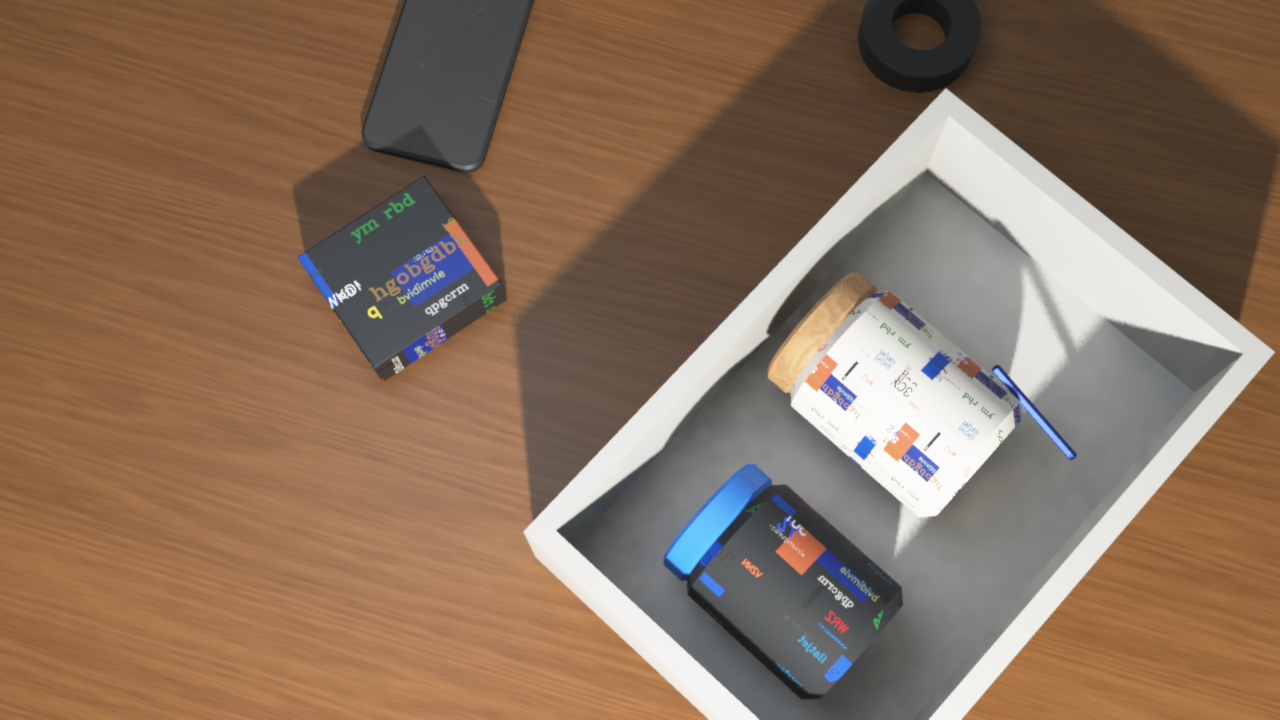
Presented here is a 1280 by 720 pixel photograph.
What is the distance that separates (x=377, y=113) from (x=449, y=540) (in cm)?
23.5

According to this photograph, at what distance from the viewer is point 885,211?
0.84m

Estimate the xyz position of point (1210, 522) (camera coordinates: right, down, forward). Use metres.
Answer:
(0.286, 0.082, 0.808)

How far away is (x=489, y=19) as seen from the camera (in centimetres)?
88.2

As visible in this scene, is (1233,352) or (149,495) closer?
(1233,352)

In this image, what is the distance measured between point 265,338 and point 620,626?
25.0cm

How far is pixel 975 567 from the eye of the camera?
801 mm

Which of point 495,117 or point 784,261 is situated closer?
point 784,261

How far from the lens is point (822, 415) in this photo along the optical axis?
772mm

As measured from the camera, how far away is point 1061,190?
0.78m

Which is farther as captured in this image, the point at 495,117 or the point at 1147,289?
the point at 495,117

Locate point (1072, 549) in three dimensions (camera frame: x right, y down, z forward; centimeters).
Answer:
(19.9, 8.7, 74.2)

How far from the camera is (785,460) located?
81.7cm

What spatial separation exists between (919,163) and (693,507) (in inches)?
8.26

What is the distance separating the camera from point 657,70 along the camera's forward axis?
0.88 m

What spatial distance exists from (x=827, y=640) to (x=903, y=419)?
0.356ft

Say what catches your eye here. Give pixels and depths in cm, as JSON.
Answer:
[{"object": "box", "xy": [403, 278], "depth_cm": 82.0}]

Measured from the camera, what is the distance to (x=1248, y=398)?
2.709 ft
